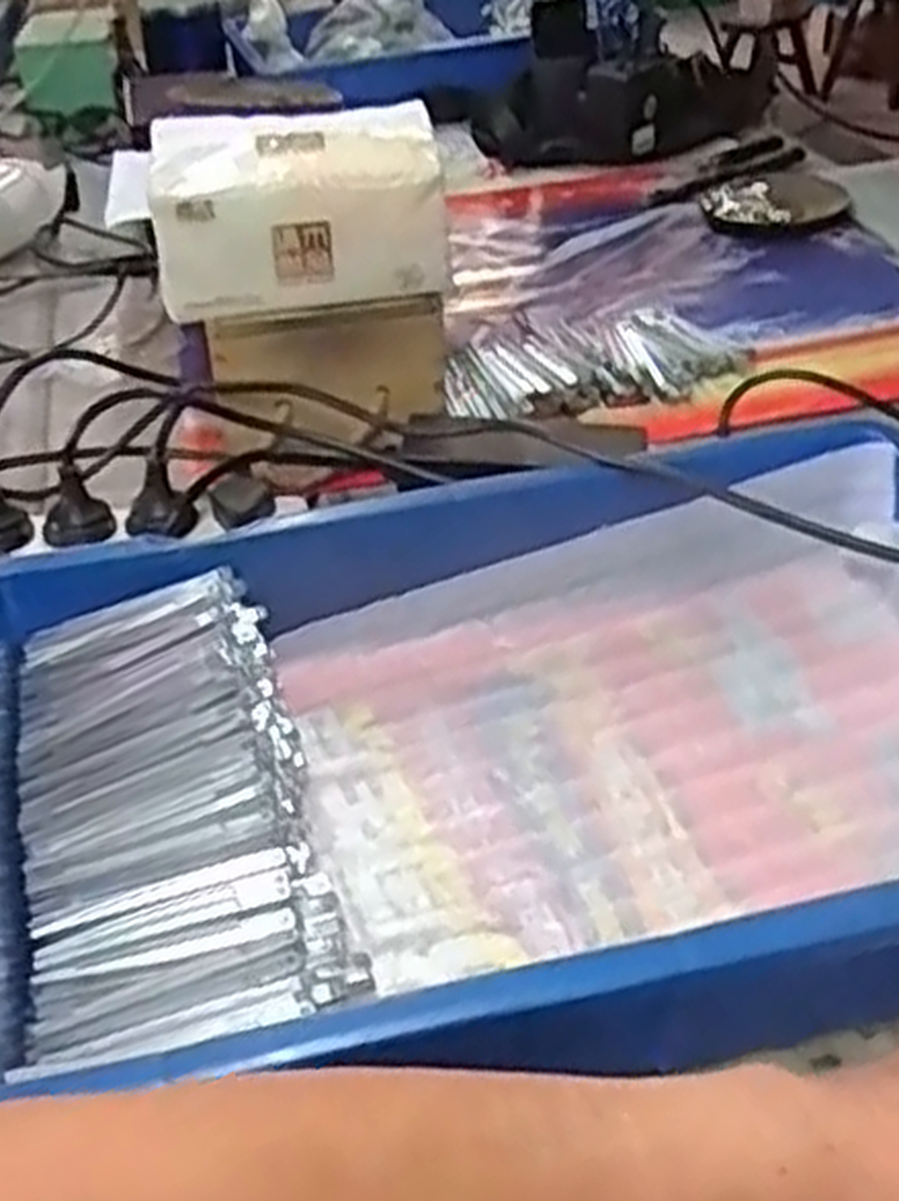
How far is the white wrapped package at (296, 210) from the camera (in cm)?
76.4
